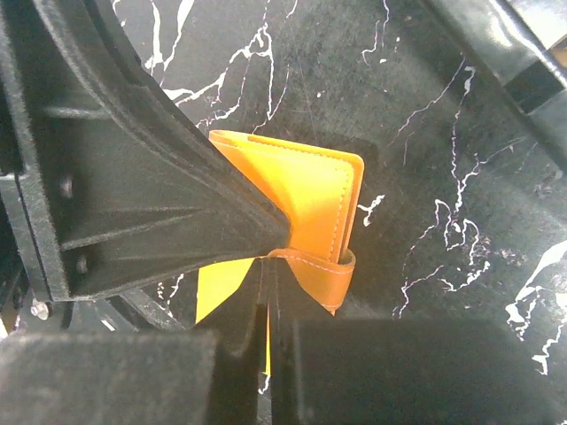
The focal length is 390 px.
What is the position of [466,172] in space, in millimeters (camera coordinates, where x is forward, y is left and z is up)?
(148, -70, 15)

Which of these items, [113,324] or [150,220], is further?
[113,324]

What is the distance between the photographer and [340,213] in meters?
0.148

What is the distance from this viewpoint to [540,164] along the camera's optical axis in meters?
0.137

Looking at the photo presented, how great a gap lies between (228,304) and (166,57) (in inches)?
6.12

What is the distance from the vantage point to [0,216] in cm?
10.0

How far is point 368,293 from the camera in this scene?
17.8 centimetres

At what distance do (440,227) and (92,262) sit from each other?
131 mm

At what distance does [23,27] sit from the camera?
0.077 m

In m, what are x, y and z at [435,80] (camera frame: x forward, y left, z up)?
(0.146, -0.057, 0.050)

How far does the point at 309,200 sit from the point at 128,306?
0.180m

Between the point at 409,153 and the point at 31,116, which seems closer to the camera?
the point at 31,116

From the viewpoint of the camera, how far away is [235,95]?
186 millimetres

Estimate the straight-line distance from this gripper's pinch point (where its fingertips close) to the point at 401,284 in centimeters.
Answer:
6.2

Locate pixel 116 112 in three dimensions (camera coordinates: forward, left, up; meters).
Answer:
(0.092, 0.040, 0.024)

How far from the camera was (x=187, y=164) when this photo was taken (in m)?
0.112

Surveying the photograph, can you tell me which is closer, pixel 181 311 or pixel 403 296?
pixel 403 296

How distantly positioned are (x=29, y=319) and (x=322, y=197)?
288 millimetres

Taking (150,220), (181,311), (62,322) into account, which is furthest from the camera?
(62,322)

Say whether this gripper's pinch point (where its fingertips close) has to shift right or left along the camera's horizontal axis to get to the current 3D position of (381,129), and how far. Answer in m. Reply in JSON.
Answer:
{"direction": "right", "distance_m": 0.045}

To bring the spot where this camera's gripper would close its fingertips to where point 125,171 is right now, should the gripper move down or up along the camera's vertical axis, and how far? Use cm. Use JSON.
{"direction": "up", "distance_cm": 3.3}

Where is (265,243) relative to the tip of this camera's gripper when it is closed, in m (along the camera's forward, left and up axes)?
(-0.002, 0.002, 0.009)

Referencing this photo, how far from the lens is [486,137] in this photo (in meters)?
0.143

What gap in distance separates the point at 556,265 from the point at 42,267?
17.3 centimetres

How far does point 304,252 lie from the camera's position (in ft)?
0.514

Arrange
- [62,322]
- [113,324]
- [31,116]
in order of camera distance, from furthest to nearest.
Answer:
[62,322]
[113,324]
[31,116]

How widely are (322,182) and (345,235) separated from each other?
0.080 feet
